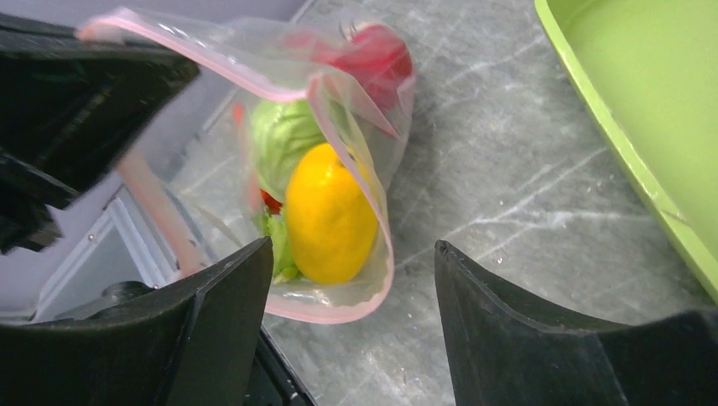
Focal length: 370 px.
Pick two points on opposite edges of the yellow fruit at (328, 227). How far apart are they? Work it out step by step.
Physical size ≈ 7.5 cm
Edges: (294, 171), (357, 274)
Apparent size = √((357 - 294)² + (274 - 171)²) = 121 px
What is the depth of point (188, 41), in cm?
16.1
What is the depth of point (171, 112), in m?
0.509
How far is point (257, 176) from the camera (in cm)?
25.9
